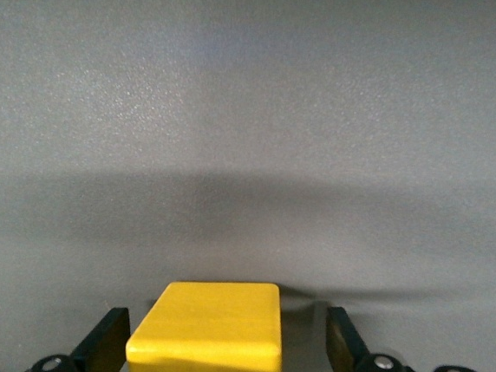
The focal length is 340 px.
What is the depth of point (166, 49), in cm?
13.9
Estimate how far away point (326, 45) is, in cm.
13.5
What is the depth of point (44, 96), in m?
0.146
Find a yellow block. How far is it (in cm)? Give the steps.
Pixel: (205, 349)
Opposite edges: (127, 345), (280, 345)
Size in the image = 280 - 127 = 153 px
Physical size ≈ 4.9 cm
Distance = focal length * physical size / size in the image = 340 * 4.9 / 153 = 10.9 cm
